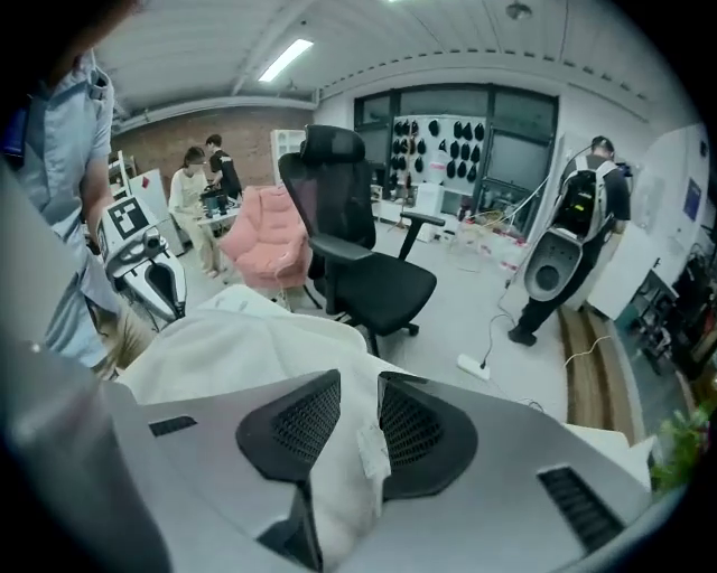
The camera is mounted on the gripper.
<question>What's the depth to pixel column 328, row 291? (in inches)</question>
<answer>Estimated at 24.5 in.</answer>
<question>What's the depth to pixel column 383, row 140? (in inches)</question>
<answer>Estimated at 100.0 in.</answer>
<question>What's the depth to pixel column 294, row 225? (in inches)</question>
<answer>Estimated at 49.2 in.</answer>
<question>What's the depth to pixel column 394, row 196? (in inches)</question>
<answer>Estimated at 116.9 in.</answer>
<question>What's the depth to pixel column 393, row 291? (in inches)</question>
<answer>Estimated at 29.7 in.</answer>
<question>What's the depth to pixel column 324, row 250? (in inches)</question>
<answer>Estimated at 17.9 in.</answer>
